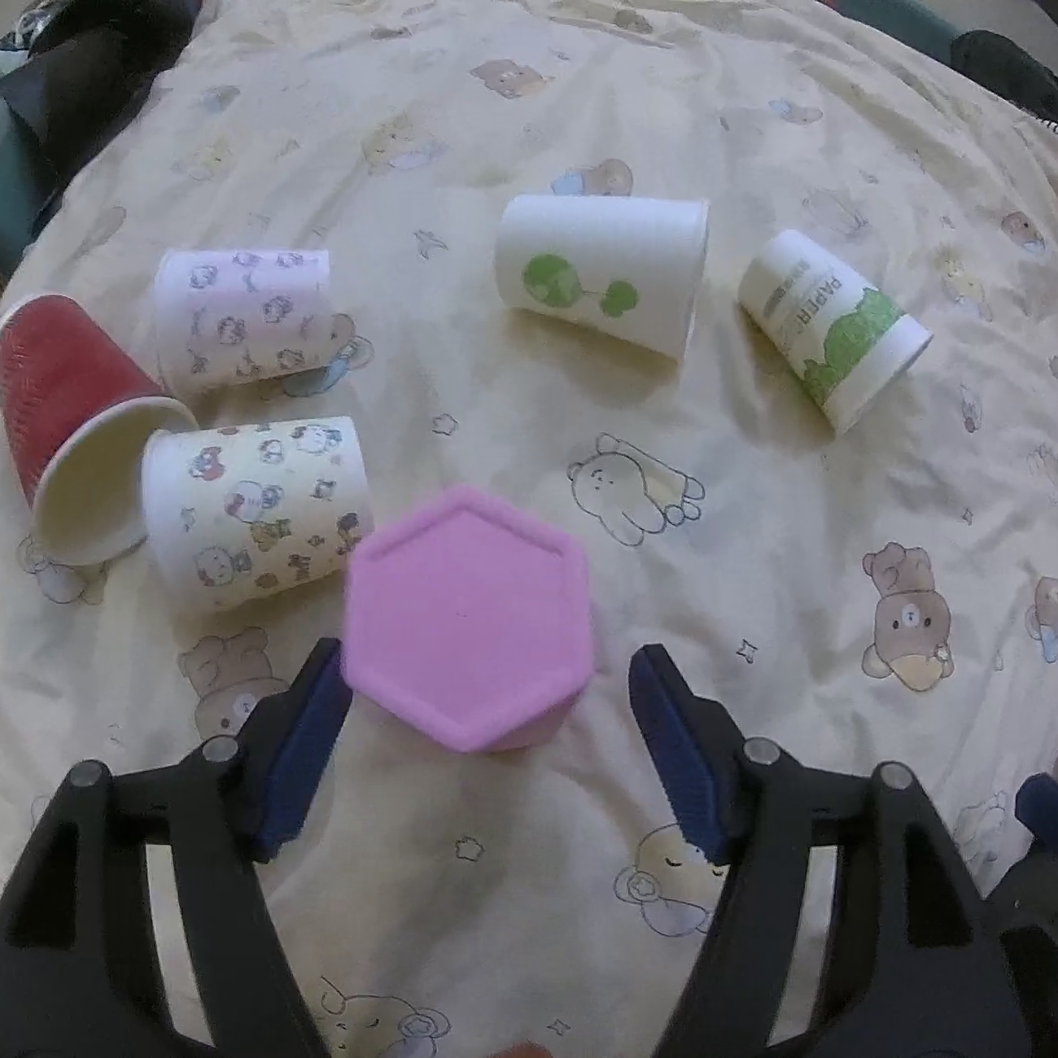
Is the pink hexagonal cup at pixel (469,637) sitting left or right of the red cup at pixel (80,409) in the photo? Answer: Right.
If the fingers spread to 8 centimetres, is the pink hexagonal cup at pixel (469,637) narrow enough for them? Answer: Yep.
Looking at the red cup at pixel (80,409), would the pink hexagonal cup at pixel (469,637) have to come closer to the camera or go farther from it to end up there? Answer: Farther.
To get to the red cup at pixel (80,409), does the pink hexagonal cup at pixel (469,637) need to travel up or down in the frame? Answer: Up.
